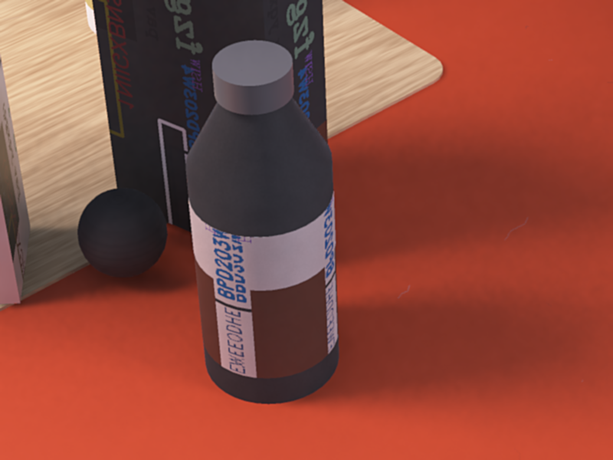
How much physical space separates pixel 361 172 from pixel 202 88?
0.12 m

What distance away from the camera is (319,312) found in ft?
2.38

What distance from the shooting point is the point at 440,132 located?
0.89m

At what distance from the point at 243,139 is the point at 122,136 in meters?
0.16

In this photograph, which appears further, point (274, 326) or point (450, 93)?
point (450, 93)

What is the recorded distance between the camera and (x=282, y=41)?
29.08 inches

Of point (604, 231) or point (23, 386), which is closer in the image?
point (23, 386)

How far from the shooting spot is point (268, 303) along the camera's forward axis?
2.327 ft

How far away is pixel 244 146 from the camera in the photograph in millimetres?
674

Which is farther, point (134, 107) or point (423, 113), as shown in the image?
point (423, 113)

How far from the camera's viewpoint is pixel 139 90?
793 mm

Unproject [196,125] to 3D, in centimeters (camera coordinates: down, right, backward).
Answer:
(-4.5, -4.8, -78.3)

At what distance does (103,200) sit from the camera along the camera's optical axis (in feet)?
2.58

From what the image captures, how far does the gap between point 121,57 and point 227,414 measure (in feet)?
0.54

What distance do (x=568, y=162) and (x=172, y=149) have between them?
19.5cm

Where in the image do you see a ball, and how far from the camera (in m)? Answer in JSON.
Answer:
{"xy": [122, 232], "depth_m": 0.781}

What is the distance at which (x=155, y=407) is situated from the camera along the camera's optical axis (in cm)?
74.6

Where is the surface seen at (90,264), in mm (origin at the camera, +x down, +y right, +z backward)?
(16, -98, -818)
